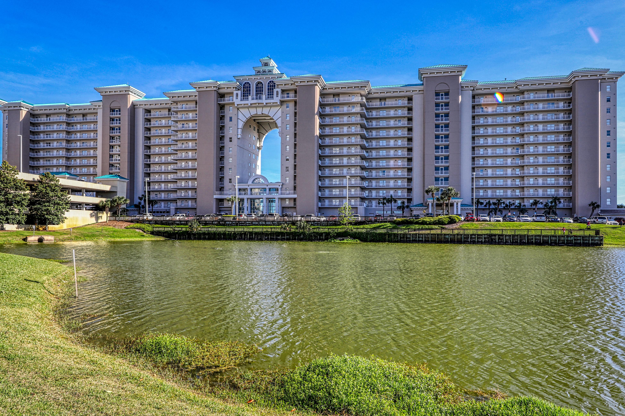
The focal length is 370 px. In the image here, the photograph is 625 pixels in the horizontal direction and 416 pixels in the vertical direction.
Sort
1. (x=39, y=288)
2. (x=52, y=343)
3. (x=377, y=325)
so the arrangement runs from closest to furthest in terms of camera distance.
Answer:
1. (x=52, y=343)
2. (x=377, y=325)
3. (x=39, y=288)

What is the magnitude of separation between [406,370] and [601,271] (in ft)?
88.2

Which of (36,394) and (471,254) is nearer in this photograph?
(36,394)

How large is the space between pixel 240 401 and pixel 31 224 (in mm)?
62333

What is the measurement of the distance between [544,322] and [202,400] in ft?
44.1

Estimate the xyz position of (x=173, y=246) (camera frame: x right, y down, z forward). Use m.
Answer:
(-17.69, 4.91, 46.91)

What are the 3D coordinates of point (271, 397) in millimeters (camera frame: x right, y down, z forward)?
(-911, 4256, 8250)

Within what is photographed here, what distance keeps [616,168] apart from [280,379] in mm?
98238

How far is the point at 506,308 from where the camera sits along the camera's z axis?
1666 cm

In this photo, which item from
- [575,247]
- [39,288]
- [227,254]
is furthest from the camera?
[575,247]

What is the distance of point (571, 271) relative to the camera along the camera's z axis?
27.9 m

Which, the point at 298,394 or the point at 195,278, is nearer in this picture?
the point at 298,394

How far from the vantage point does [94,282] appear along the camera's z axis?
21.5 meters

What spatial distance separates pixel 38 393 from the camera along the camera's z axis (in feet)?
22.2

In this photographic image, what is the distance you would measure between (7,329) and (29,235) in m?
48.1

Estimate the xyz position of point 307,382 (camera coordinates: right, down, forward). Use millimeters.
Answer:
(-106, 4063, 8531)

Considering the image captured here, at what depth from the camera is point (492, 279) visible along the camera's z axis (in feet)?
79.3

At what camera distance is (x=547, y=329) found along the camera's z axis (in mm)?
13602

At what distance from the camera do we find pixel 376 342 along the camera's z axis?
12.2 meters

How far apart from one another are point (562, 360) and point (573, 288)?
13.2m

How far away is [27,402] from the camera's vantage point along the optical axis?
6.36 m

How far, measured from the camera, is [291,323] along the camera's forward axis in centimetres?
1416

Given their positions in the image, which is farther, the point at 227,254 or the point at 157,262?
the point at 227,254
